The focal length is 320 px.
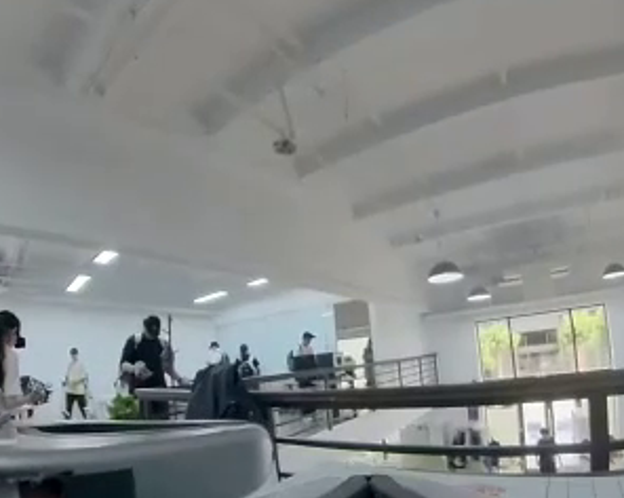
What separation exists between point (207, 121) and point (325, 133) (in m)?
1.30

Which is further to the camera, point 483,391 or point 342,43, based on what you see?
point 342,43

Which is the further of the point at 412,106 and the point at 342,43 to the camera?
the point at 412,106

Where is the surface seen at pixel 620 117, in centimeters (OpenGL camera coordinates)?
(350.2, 179.4, -269.7)

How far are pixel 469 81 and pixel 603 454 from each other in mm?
3417

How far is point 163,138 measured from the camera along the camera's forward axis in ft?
11.16

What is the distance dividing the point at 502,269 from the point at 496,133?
278.7cm

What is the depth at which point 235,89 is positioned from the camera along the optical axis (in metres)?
2.99

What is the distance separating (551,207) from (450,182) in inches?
66.90

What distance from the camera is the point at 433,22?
2393 millimetres

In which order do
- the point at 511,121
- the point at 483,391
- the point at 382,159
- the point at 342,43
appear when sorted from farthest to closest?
the point at 382,159 → the point at 511,121 → the point at 342,43 → the point at 483,391

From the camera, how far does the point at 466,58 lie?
269.0 centimetres

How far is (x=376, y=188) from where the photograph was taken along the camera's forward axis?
476.3cm

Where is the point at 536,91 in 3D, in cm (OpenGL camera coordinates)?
(215.4, 170.4, -267.0)

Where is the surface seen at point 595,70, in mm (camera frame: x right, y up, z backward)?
(2631, 1933, -2289)

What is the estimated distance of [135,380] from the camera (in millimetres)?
2840

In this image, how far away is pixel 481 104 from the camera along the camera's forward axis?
116.50 inches

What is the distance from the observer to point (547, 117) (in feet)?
10.08

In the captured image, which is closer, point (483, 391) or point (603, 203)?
point (483, 391)

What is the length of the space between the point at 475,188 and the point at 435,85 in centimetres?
185.0

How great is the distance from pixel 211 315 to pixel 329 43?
192.87 inches

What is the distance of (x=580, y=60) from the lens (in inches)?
93.10

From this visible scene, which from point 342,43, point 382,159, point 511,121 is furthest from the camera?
point 382,159
